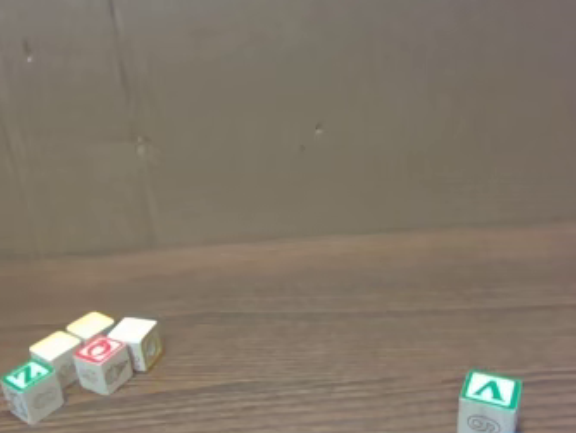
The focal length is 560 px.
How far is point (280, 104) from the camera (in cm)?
56.2
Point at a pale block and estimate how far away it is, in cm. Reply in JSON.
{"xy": [487, 399], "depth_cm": 31.3}
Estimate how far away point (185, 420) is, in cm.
38.2
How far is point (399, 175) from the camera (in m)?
0.577
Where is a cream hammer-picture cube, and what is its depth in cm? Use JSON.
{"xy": [31, 383], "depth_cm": 39.3}
